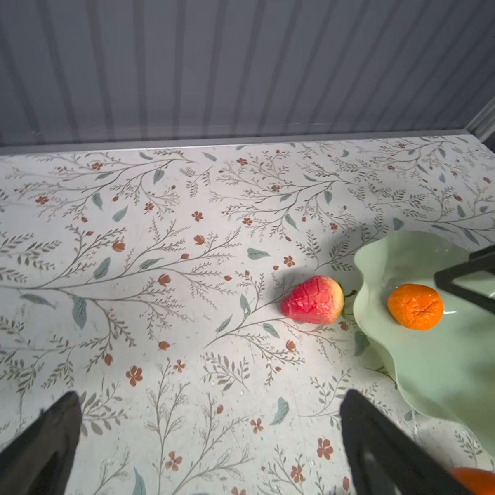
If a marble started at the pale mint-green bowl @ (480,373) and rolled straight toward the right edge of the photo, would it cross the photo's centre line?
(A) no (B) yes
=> A
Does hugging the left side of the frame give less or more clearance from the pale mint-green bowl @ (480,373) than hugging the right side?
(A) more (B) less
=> A
